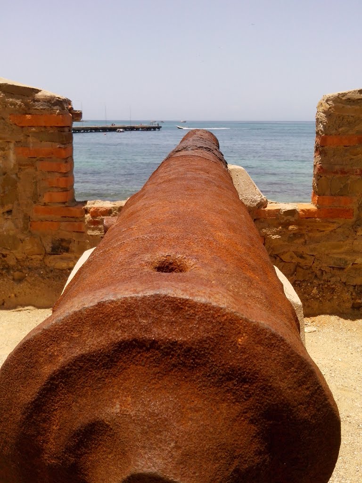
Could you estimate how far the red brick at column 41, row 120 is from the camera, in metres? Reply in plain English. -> Relative to the camera, the red brick at column 41, row 120 sits at a depth of 3.08m.
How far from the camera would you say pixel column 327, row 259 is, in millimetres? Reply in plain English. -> Pixel column 327, row 259 has a depth from the camera of 3144mm.
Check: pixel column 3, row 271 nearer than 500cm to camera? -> yes
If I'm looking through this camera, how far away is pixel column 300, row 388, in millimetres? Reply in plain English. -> Pixel column 300, row 388 sits 2313mm from the camera.
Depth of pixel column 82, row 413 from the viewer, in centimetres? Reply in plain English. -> Pixel column 82, row 413 is at a depth of 231cm.
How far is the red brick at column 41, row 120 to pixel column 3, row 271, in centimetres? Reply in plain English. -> The red brick at column 41, row 120 and pixel column 3, row 271 sit about 69cm from each other.
